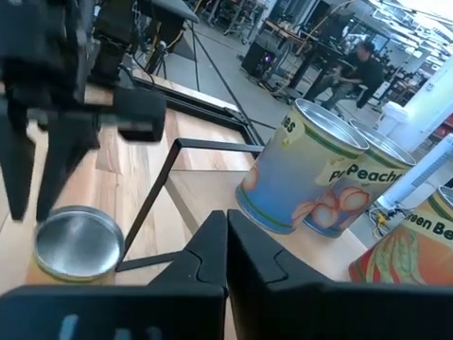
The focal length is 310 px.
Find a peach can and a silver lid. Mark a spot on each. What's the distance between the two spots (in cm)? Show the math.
Peach can: pixel (385, 162), depth ~ 24.5 cm
Silver lid: pixel (322, 115), depth ~ 25.3 cm
Gap in the image plane ~ 6.1 cm
Depth gap = 25.3 - 24.5 = 0.8 cm
Total distance = sqrt(gap in the image plane**2 + depth gap**2) = sqrt(6.1**2 + 0.8**2) = 6.2 cm
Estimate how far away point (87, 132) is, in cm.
22.2
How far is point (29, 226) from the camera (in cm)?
33.2
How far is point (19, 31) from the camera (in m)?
0.167
